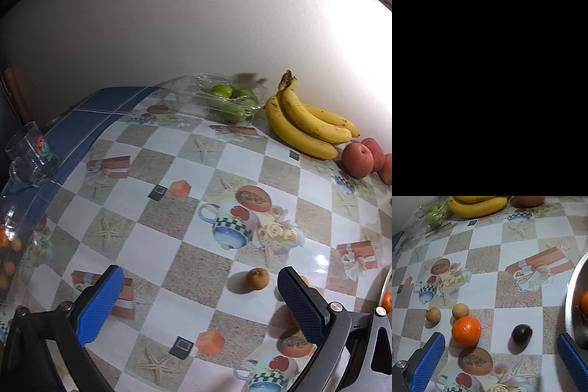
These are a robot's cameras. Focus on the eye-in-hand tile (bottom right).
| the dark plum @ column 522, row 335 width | 2.2 cm |
